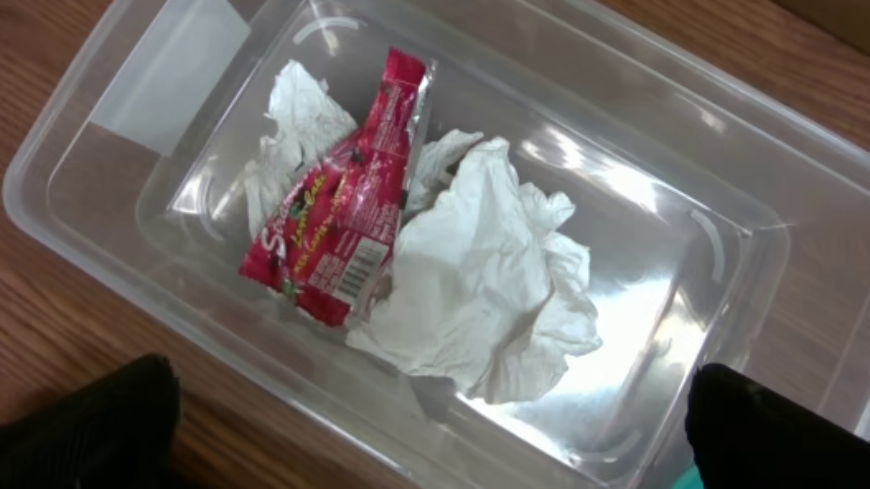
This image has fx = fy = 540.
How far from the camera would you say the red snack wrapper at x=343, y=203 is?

approx. 26.7 centimetres

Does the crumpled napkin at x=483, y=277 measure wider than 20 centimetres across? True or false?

false

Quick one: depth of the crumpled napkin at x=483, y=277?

approx. 26.5 centimetres

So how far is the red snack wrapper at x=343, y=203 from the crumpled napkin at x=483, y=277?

approx. 7.9 centimetres

